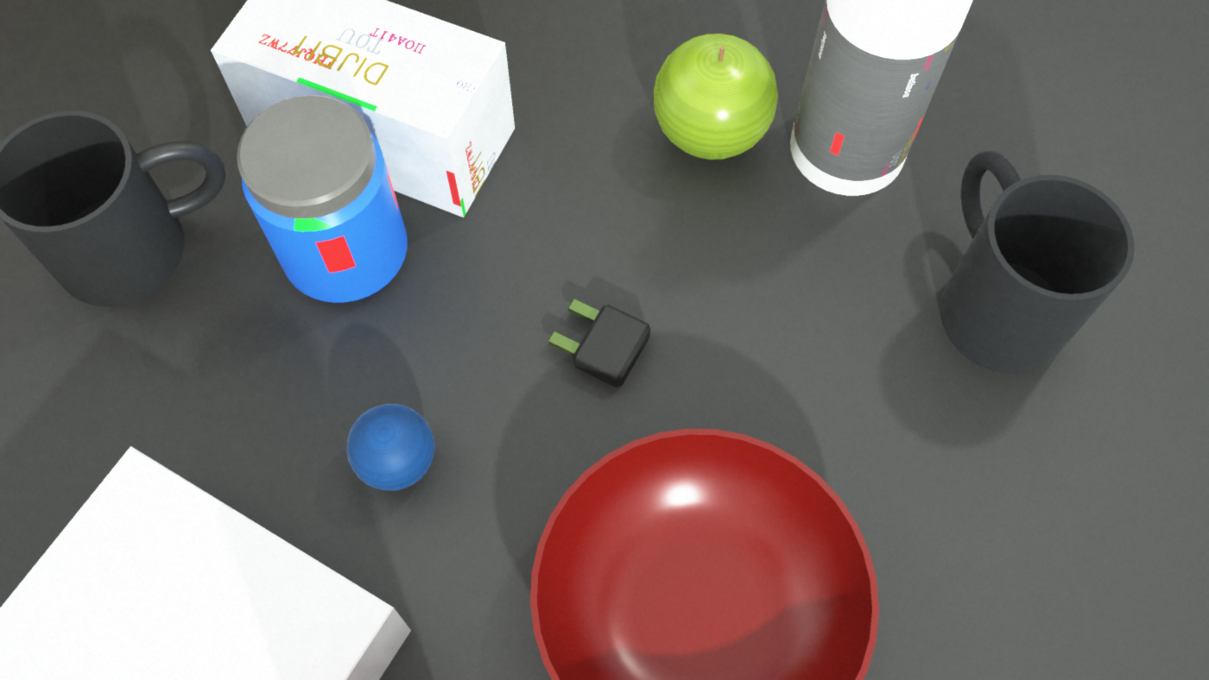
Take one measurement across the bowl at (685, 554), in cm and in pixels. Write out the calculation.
Actual span ~ 15.3 cm
Edge pixels: (535, 554), (870, 554)
Span in pixels = 870 - 535 = 335 px
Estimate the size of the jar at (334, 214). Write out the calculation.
Actual span ~ 11.2 cm
Edge pixels: (278, 102), (373, 292)
Span in pixels = sqrt((373 - 278)**2 + (292 - 102)**2) = 212 px
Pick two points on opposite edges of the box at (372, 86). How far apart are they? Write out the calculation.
Actual span ~ 16.1 cm
Edge pixels: (226, 30), (508, 139)
Span in pixels = sqrt((508 - 226)**2 + (139 - 30)**2) = 302 px
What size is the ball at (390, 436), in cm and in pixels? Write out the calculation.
Actual span ~ 4.2 cm
Edge pixels: (390, 404), (390, 490)
Span in pixels = 490 - 404 = 86 px
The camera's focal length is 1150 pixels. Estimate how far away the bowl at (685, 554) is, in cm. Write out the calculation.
Depth = focal length * actual span / span in pixels = 1150 * 15.3 / 335 = 52.5 cm
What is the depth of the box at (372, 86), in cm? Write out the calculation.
Depth = focal length * actual span / span in pixels = 1150 * 16.1 / 302 = 61.3 cm
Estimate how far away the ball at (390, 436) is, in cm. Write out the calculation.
Depth = focal length * actual span / span in pixels = 1150 * 4.2 / 86 = 56.2 cm
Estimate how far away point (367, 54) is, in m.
0.600
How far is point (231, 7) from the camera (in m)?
0.713
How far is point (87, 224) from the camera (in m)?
0.556
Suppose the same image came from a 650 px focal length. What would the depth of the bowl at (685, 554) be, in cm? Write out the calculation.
Depth = focal length * actual span / span in pixels = 650 * 15.3 / 335 = 29.7 cm
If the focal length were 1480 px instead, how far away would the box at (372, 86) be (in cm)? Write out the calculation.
Depth = focal length * actual span / span in pixels = 1480 * 16.1 / 302 = 78.9 cm
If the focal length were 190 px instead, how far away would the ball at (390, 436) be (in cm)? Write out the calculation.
Depth = focal length * actual span / span in pixels = 190 * 4.2 / 86 = 9.3 cm
